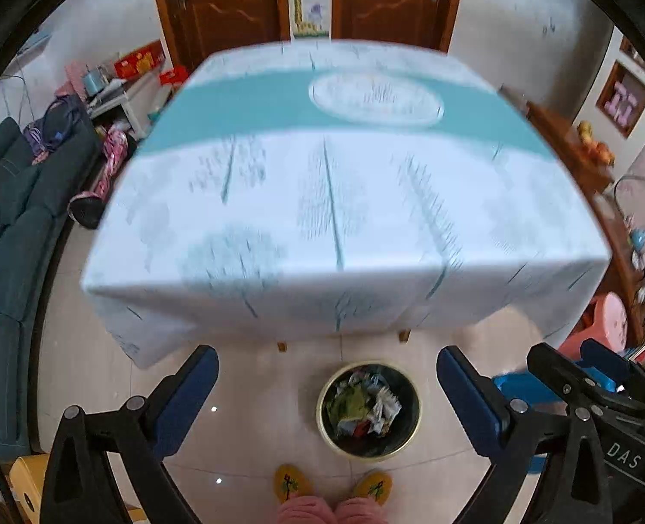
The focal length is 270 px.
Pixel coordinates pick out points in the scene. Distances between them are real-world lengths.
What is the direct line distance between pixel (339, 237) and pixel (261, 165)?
~0.116 m.

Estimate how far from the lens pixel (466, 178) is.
~0.242 m.

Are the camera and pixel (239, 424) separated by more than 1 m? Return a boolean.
False

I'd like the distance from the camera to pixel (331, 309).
~0.242 m.

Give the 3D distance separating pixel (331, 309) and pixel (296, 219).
~0.088 m.

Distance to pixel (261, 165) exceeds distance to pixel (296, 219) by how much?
~0.034 m.

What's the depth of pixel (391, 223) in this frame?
~0.211 m.

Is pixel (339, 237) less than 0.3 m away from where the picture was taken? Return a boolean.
True

